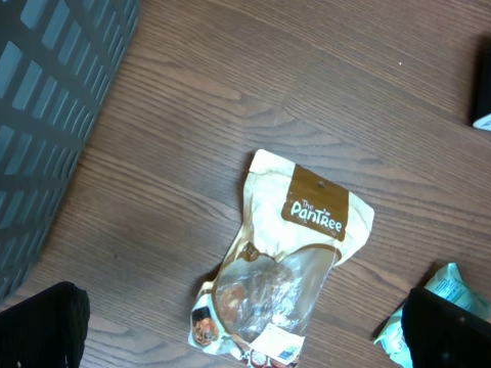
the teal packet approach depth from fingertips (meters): 0.214
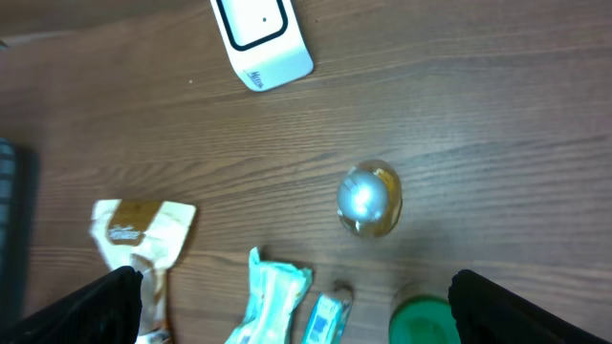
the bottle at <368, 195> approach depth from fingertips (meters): 0.094
